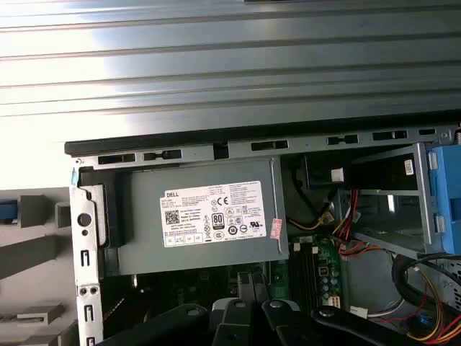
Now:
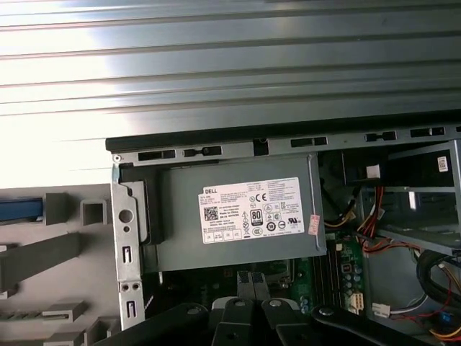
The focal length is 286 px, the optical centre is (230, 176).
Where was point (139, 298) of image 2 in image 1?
[97, 302]
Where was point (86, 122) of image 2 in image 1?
[65, 125]
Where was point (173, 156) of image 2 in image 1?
[133, 159]
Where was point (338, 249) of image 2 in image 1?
[314, 252]
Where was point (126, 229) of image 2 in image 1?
[84, 233]
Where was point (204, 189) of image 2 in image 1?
[166, 192]
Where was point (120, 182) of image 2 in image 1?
[79, 186]
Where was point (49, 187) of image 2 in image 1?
[24, 189]
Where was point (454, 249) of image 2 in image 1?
[419, 253]
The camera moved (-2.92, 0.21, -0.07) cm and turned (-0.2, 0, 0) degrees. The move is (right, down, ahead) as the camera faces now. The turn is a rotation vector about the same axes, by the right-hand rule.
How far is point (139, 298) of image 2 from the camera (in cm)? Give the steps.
Match in image 1: (97, 302)
Lens distortion: small
Corrected for the turn = (97, 302) rotated by (0.2, 0, 0) degrees = (97, 301)
Parallax in x = 97 - 139 = -42 px
Pixels from centre = 97 - 230 = -133 px
Depth = (focal length * move right - pixels from centre * move ahead) / parallax = (286 * (-2.92) - (-133) * (-0.07)) / (-42) = (-835.12 - 9.31) / (-42) = -844.43 / (-42) = 20.1 cm
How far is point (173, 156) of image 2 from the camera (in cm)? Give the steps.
Match in image 1: (133, 159)
Lens distortion: small
Corrected for the turn = (133, 159) rotated by (0.2, 0, 0) degrees = (133, 158)
Parallax in x = 133 - 173 = -40 px
Pixels from centre = 133 - 230 = -97 px
Depth = (focal length * move right - pixels from centre * move ahead) / parallax = (286 * (-2.92) - (-97) * (-0.07)) / (-40) = (-835.12 - 6.79) / (-40) = -841.91 / (-40) = 21.0 cm
